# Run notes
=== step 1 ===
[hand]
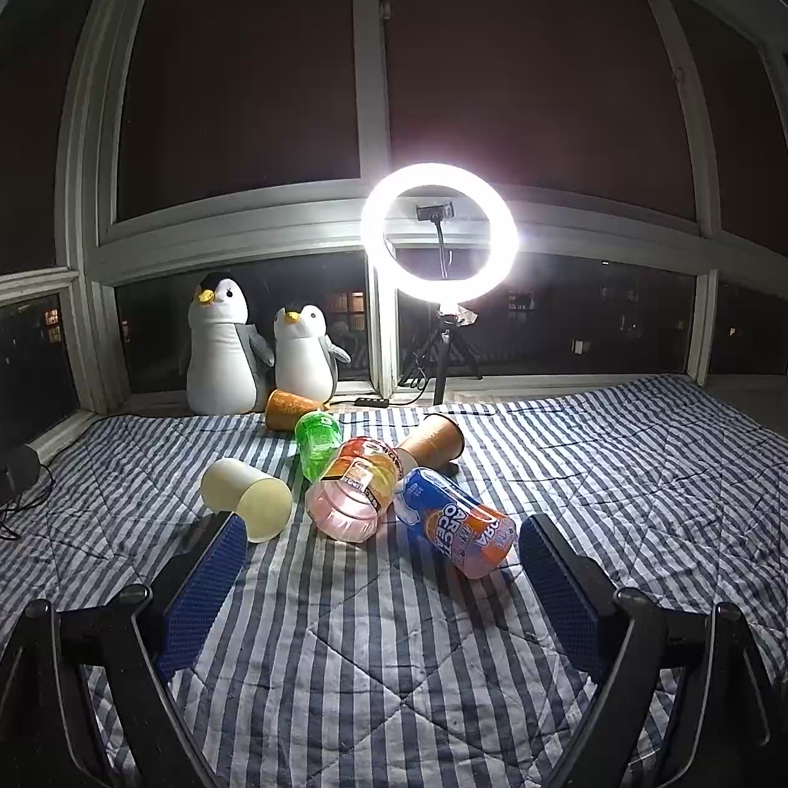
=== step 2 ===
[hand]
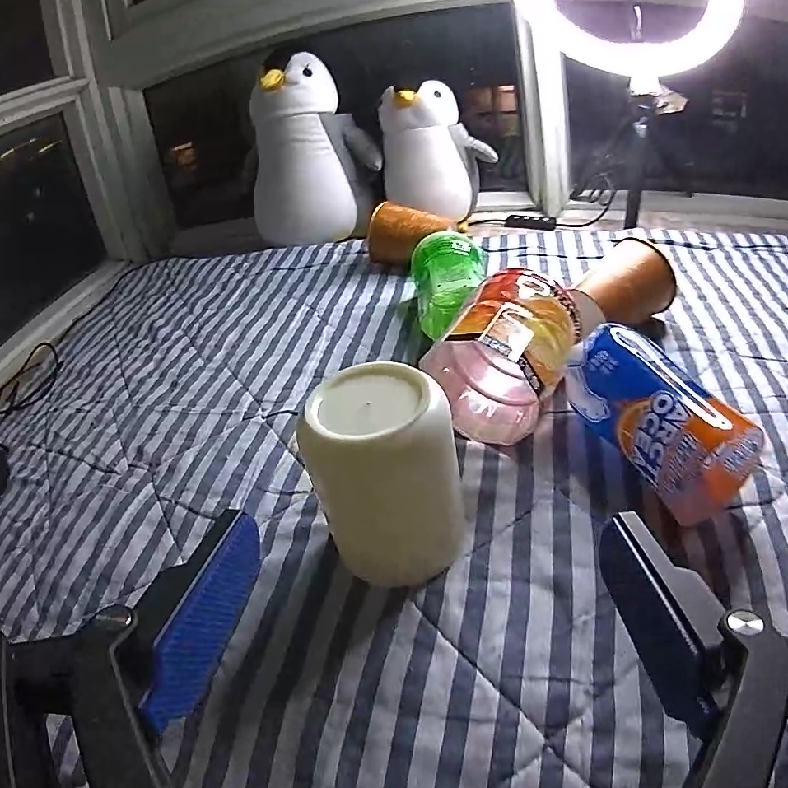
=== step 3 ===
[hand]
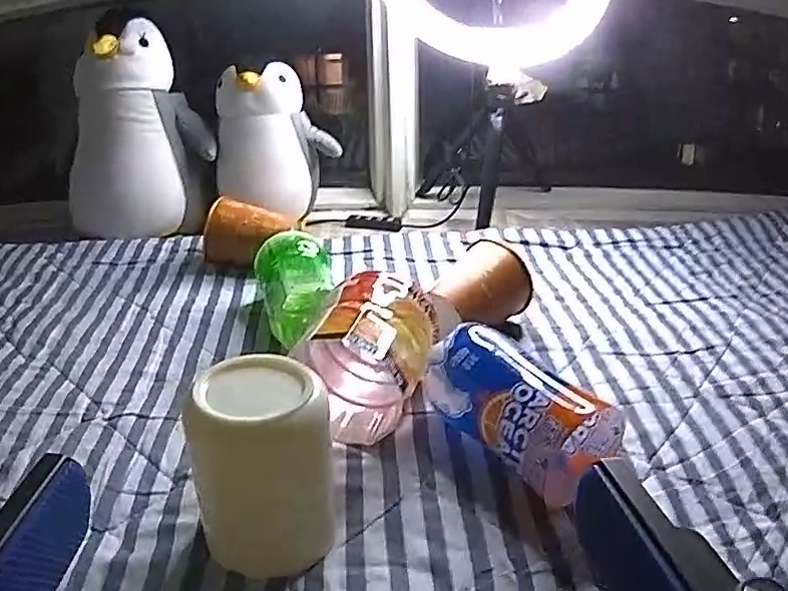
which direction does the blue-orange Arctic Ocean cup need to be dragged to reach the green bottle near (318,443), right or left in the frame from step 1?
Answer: left
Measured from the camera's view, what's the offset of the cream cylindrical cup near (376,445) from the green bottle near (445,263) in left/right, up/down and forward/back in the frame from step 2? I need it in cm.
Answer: 3.7 to the left / 12.9 down / 22.6 back
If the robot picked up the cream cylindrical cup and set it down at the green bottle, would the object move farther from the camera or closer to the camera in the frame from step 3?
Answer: farther
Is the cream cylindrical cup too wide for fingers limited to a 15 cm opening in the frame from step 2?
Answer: No
